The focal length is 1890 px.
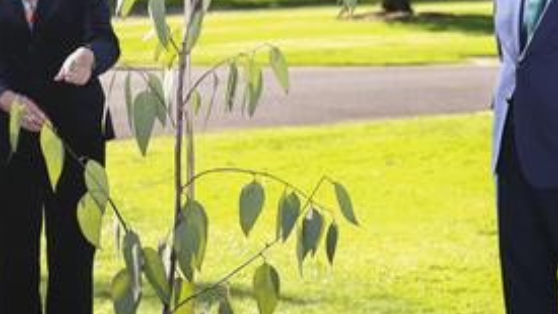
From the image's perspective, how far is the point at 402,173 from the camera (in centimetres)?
1480

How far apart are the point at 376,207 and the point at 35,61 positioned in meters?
6.54

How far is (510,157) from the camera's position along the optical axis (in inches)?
272

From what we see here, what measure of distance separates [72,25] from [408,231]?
5.54 meters

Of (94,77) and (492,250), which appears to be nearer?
(94,77)

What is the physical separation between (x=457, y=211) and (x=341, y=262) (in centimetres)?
211

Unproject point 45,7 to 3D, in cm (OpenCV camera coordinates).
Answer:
(-85, -54, 683)

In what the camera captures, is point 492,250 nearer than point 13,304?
No

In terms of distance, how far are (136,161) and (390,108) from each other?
4.25 meters

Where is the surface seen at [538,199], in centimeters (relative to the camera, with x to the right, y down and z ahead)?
(94, 15, 688)

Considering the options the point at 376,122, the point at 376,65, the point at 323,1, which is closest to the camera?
the point at 376,122

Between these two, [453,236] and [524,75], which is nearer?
[524,75]

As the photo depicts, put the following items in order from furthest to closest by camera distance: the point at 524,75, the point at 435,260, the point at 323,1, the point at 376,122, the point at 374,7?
the point at 323,1 → the point at 374,7 → the point at 376,122 → the point at 435,260 → the point at 524,75

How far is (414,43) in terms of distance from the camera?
2938 centimetres

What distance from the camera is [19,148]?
6.87 metres

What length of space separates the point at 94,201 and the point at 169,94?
1.18 feet

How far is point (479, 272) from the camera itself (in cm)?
1055

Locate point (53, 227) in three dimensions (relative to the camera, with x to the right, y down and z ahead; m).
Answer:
(-0.83, 0.26, 6.97)

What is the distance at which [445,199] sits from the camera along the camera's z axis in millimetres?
13436

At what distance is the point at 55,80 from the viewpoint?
264 inches

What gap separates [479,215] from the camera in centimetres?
1278

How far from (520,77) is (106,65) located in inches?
58.5

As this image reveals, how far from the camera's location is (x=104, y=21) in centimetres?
688
